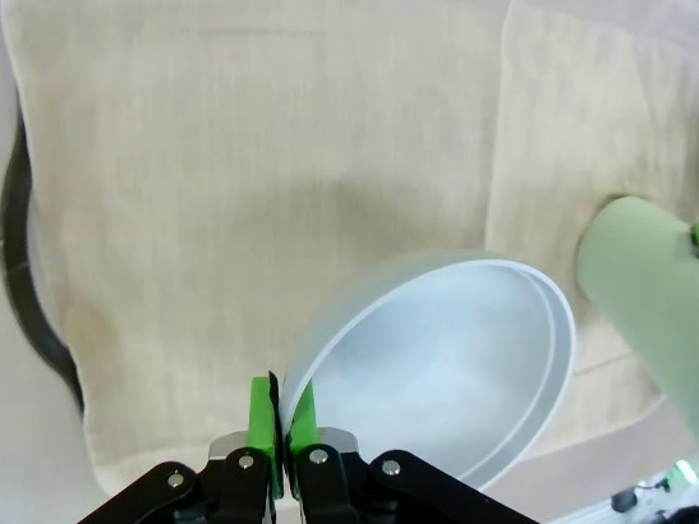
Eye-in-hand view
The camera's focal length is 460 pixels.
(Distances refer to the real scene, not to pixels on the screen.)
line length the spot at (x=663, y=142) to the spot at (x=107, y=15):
11.5 inches
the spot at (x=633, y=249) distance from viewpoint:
8.0 inches
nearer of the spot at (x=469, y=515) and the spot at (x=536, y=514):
The spot at (x=469, y=515)
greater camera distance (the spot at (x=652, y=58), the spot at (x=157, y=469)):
The spot at (x=652, y=58)
